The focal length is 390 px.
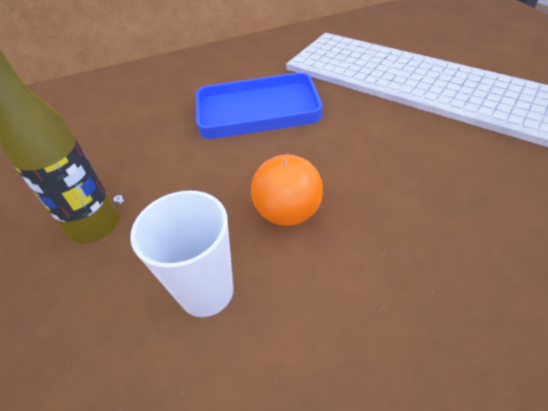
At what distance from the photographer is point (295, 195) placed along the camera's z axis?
390 millimetres

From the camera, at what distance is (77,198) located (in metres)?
0.400

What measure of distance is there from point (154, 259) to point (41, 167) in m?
0.140

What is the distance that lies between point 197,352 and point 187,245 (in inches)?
3.87

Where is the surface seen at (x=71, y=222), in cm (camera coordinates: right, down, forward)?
(-21.7, 1.8, 41.7)

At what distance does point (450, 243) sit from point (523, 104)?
26.7 cm

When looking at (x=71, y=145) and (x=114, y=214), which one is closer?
(x=71, y=145)

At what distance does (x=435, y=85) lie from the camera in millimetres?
575

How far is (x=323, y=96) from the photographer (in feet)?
1.988

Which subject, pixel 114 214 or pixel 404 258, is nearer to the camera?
pixel 404 258

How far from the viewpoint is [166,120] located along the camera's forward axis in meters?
0.595

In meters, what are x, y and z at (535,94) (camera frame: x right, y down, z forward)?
(0.370, -0.158, 0.541)

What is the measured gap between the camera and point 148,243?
1.091ft

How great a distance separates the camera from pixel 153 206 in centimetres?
33.1

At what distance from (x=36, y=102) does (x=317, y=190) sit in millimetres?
272

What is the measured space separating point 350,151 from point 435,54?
0.299 meters

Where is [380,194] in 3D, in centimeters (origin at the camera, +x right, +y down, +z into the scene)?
(12.7, -1.3, 46.1)

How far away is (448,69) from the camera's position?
0.601m

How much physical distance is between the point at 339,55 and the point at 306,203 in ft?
1.211

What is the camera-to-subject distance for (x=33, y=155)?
1.145 ft
